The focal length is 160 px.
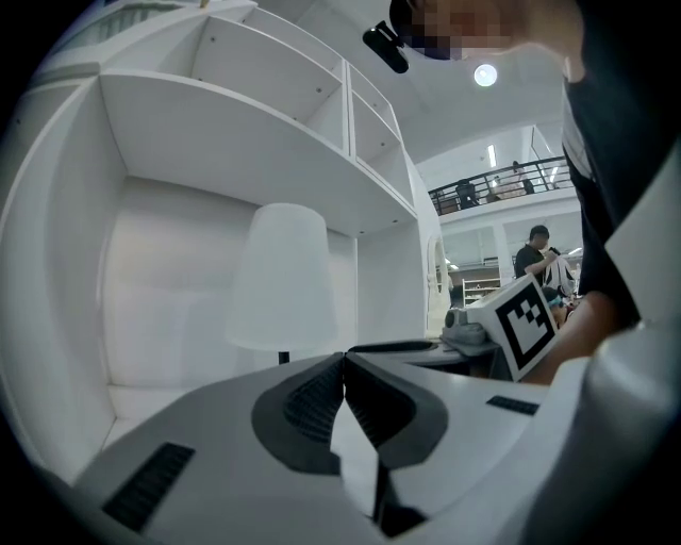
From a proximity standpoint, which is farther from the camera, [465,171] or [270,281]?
[465,171]

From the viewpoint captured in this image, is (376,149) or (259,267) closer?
(259,267)

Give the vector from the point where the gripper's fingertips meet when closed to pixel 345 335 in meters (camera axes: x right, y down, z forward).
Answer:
(0.004, 0.160, 0.416)

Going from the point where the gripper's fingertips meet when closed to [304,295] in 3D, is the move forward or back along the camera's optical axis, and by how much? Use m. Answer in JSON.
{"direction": "forward", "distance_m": 0.068}

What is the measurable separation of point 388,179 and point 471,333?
0.538 m

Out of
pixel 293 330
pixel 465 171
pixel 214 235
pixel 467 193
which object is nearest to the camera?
pixel 293 330

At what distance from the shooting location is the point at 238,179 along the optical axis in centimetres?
26.1

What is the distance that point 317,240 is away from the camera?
0.206m

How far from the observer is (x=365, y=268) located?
557mm

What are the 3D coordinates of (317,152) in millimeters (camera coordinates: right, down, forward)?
(-38, -194, 220)

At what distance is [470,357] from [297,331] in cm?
16.4

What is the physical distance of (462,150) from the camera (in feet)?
10.758

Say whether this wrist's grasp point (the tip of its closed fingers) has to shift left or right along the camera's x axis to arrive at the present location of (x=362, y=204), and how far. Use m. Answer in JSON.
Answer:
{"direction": "right", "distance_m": 0.043}

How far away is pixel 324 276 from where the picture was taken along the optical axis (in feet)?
0.670

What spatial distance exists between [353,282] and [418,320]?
0.260m

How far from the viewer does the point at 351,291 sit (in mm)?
570

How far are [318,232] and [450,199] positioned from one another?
4.447 metres

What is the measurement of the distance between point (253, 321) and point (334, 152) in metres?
0.267

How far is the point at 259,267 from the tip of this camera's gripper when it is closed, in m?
0.129

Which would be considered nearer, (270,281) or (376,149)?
(270,281)

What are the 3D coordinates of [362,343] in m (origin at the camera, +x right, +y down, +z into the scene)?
(0.073, 0.248, 0.538)

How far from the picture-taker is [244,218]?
349 millimetres

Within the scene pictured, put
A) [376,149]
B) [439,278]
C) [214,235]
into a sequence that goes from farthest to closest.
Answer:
[439,278] > [376,149] > [214,235]

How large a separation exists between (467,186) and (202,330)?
4845mm

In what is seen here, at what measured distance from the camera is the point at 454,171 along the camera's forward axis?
4085 mm

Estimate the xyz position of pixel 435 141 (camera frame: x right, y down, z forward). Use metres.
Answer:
(2.608, -3.678, 3.312)

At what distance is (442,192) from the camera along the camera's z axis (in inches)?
136.42
